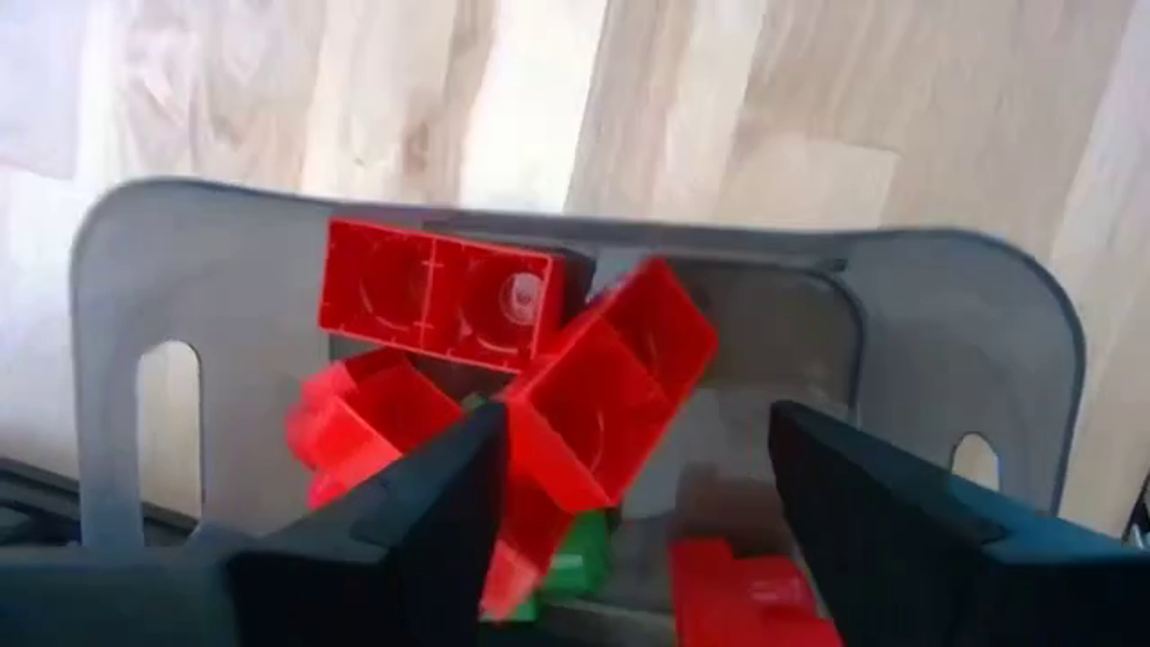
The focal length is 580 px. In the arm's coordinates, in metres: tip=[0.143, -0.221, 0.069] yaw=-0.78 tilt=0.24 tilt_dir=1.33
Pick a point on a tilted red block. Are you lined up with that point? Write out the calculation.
Tilted red block: at (602, 396)
Spot straight below the gripper: (638, 397)
Offset right in the image ≈ -0.008 m
Offset up in the image ≈ 0.001 m
Image right, in the arm's axes = (cos(yaw), sin(yaw)) = (cos(-0.78), sin(-0.78)) = (0.711, -0.703)
Image up, in the arm's axes = (-sin(yaw), cos(yaw)) = (0.703, 0.711)
Move = offset right × image right + offset up × image up = -0.008 × (0.711, -0.703) + 0.001 × (0.703, 0.711) = (-0.005, 0.006) m
Goal = tip + move = (0.143, -0.221) + (-0.005, 0.006) = (0.138, -0.215) m
Length of the move = √((-0.005)² + 0.006²) = 0.008 m
Lined up (within 0.02 m)? 0.008 < 0.02, so yes
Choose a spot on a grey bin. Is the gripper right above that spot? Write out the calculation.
Grey bin: at (216, 234)
Spot straight below the gripper: (638, 397)
Offset right in the image ≈ -0.116 m
Offset up in the image ≈ 0.038 m
Image right, in the arm's axes = (cos(yaw), sin(yaw)) = (cos(-0.78), sin(-0.78)) = (0.711, -0.703)
Image up, in the arm's axes = (-sin(yaw), cos(yaw)) = (0.703, 0.711)
Move = offset right × image right + offset up × image up = -0.116 × (0.711, -0.703) + 0.038 × (0.703, 0.711) = (-0.056, 0.109) m
Goal = tip + move = (0.143, -0.221) + (-0.056, 0.109) = (0.087, -0.112) m
Length of the move = √((-0.056)² + 0.109²) = 0.123 m
Lined up (within 0.02 m)? 0.123 ≥ 0.02, so no
